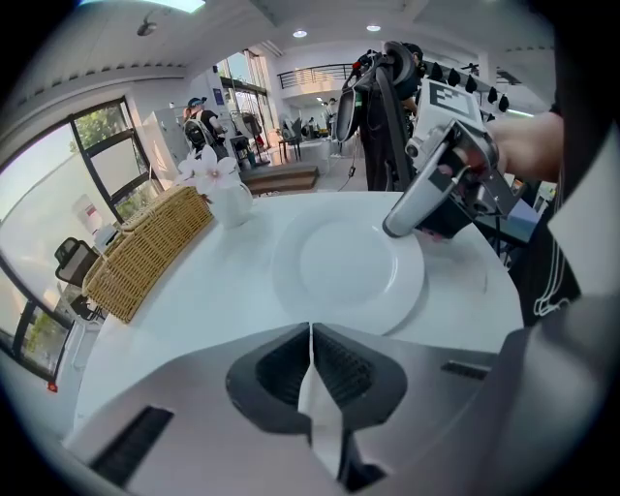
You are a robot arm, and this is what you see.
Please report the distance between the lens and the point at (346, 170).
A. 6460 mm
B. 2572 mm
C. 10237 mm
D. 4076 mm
B.
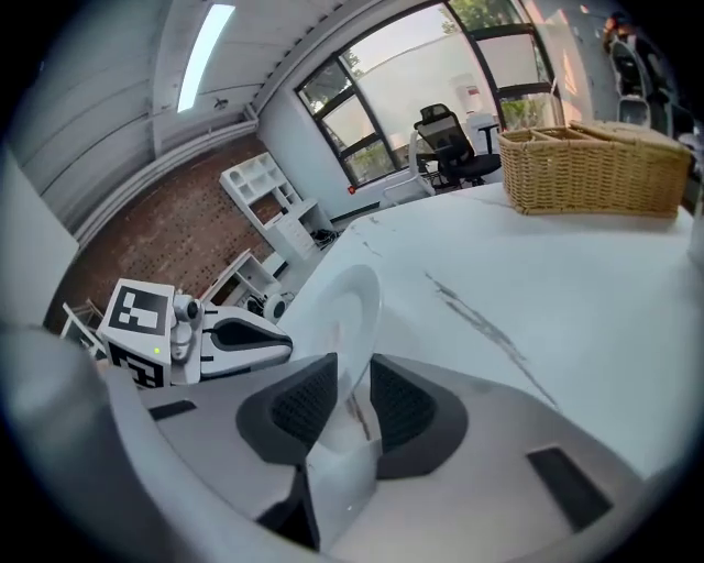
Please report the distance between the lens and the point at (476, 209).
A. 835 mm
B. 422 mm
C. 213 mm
C.
